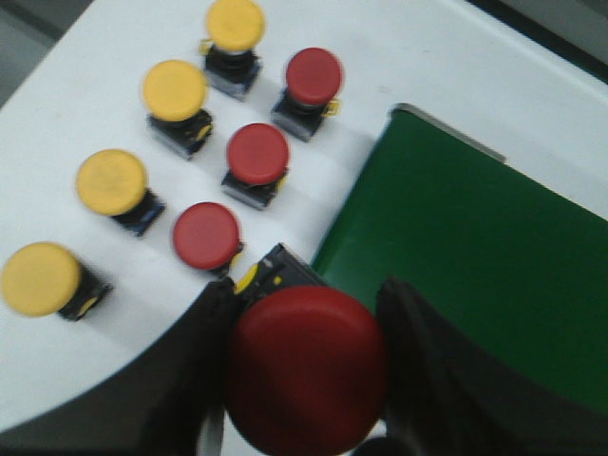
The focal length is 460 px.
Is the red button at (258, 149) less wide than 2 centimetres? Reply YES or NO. NO.
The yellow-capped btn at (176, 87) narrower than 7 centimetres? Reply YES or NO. YES.
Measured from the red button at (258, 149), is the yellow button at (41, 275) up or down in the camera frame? Down.
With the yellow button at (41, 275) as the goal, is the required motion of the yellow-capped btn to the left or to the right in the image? Left.
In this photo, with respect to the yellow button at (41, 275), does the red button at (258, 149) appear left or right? Right.
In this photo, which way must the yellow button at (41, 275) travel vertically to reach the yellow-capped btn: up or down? Up.
